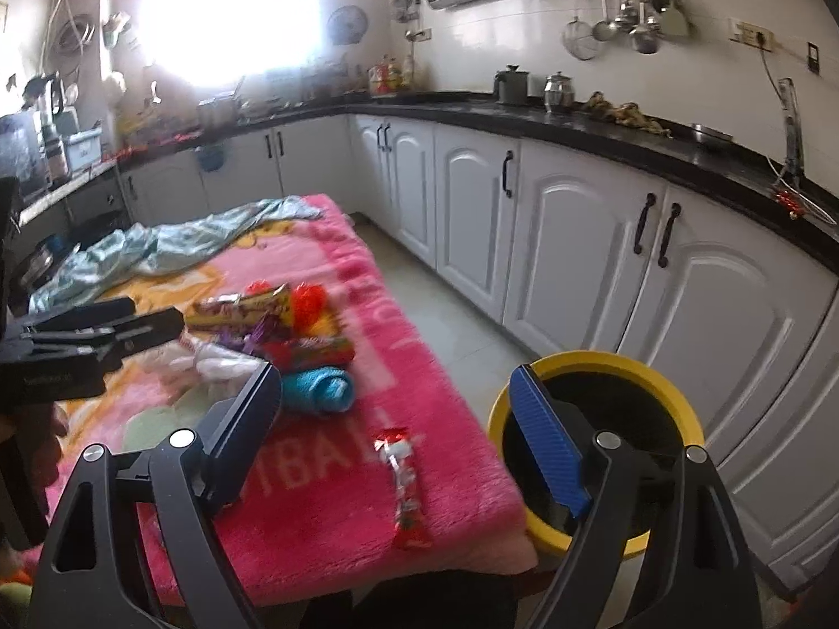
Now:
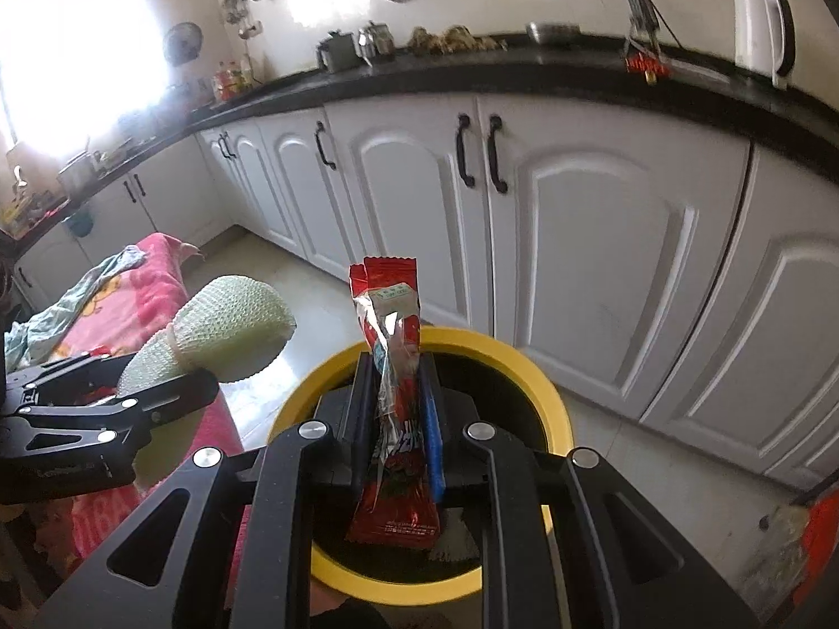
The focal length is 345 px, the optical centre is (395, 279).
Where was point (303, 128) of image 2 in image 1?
[489, 151]
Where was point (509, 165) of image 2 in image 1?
[674, 246]
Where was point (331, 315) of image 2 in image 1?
[444, 325]
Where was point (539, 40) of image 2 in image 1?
[700, 139]
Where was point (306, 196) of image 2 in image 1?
[463, 211]
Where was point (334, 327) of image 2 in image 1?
[445, 336]
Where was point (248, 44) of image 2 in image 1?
[414, 47]
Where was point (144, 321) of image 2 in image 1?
[343, 275]
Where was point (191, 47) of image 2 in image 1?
[355, 32]
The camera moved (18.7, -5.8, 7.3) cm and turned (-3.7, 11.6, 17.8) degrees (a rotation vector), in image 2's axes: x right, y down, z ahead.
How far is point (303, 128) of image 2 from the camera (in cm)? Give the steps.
Same point in image 1: (489, 151)
Lens distortion: too large to triangulate
Depth ≈ 80.0 cm
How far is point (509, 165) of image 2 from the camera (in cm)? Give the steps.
Same point in image 1: (674, 246)
Lens distortion: too large to triangulate
Depth ≈ 47.8 cm
